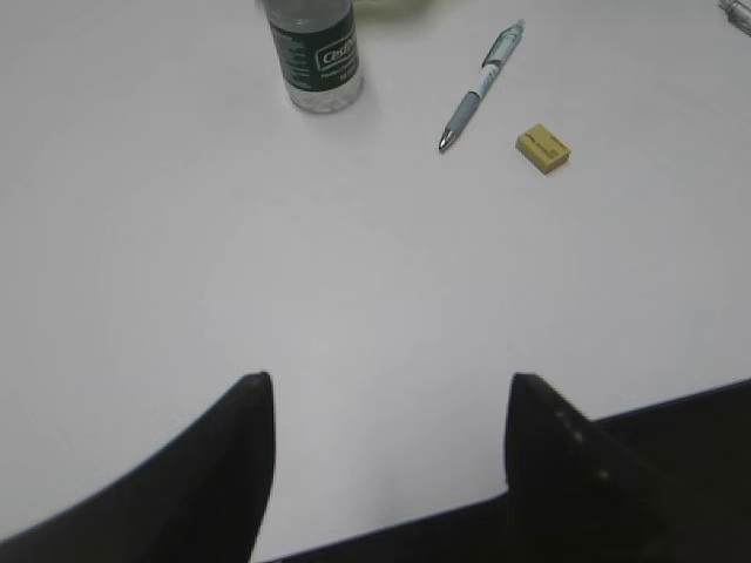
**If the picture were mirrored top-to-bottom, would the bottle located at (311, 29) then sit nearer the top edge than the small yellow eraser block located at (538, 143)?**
no

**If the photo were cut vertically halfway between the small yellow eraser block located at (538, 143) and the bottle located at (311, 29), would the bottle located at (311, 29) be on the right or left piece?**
left

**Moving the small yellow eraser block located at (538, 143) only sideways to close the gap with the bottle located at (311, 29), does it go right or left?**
left

